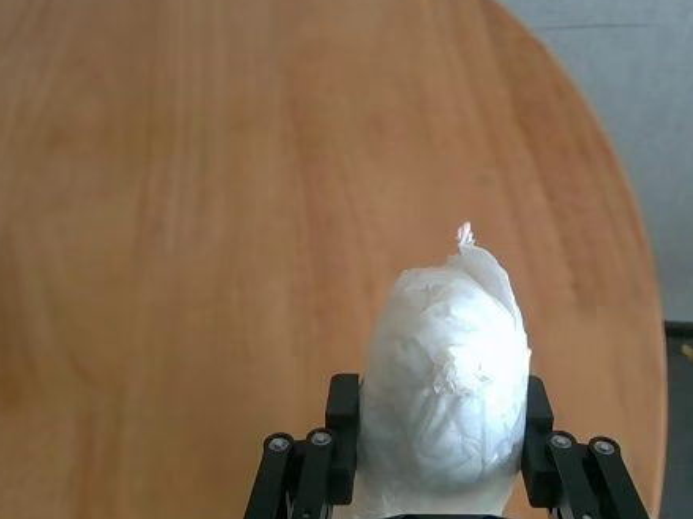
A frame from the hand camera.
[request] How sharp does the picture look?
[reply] Somewhat soft and slightly blurry
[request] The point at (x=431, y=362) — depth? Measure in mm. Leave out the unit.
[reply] 130
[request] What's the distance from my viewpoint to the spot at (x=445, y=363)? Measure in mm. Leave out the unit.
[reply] 128
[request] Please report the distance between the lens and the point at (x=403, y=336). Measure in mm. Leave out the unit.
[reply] 138
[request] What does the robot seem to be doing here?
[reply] It seems to be picking up or putting down a white wrapped bundle over a wooden table.
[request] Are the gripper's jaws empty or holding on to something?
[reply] They are closed around a white, wrinkled, plastic-wrapped bundle.
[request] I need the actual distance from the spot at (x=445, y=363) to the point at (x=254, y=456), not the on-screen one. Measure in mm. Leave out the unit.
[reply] 147
